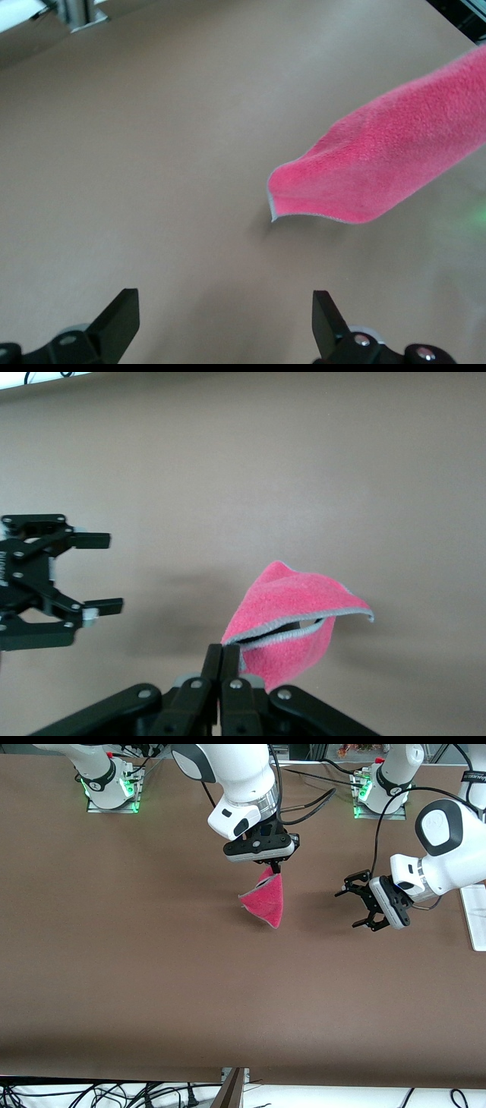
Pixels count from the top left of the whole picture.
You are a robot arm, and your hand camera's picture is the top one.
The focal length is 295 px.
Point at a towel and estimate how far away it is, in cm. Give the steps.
Location: (394, 155)
Opposite edges: (362, 107), (416, 190)
Span in pixels = sqrt((416 - 362)**2 + (190 - 107)**2) = 99 px
Physical span ~ 9.5 cm
Distance = focal length * physical span / span in pixels = 295 * 9.5 / 99 = 28.3 cm
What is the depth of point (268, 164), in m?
0.506
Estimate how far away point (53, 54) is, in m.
0.438
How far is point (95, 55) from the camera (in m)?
0.466
